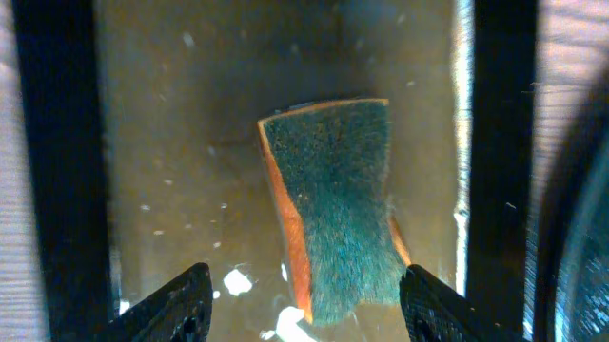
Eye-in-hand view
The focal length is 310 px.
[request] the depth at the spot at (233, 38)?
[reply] About 5.5 in.
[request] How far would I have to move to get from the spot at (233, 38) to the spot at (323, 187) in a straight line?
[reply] approx 3.2 in
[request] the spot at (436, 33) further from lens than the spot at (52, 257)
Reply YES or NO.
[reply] YES.
